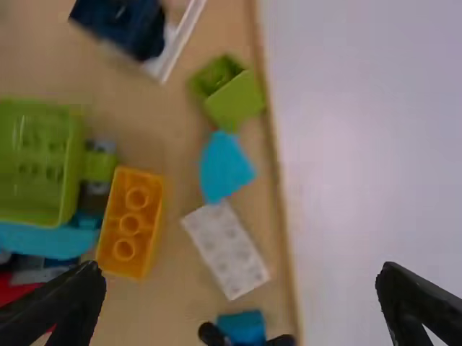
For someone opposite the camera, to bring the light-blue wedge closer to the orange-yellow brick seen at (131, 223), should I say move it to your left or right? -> right
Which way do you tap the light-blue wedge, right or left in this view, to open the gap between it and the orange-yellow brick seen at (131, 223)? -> right
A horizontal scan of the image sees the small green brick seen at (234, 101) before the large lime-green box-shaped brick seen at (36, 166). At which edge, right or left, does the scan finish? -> left
